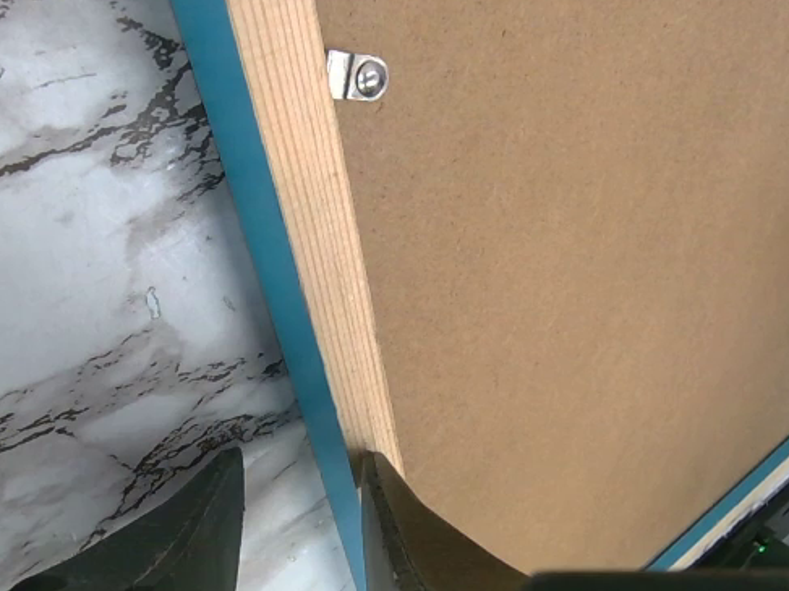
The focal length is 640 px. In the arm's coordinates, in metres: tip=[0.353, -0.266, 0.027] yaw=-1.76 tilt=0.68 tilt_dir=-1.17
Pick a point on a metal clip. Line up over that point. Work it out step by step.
Metal clip: pixel (358, 76)
Going straight down, the gripper lands at: (275, 441)
Offset right in the picture: about 0.016 m
Offset up in the picture: about 0.082 m
Picture right, in the arm's axes = (cos(yaw), sin(yaw)) = (cos(-1.76), sin(-1.76)) = (-0.188, -0.982)
Picture up, in the arm's axes = (-sin(yaw), cos(yaw)) = (0.982, -0.188)
Move = offset right * picture right + offset up * picture up = 0.016 * (-0.188, -0.982) + 0.082 * (0.982, -0.188) = (0.078, -0.031) m
Goal = tip + move = (0.353, -0.266) + (0.078, -0.031) = (0.431, -0.297) m
Distance to move = sqrt(0.078^2 + (-0.031)^2) = 0.084 m
Lined up already (within 0.02 m)? 0.084 >= 0.02, so no
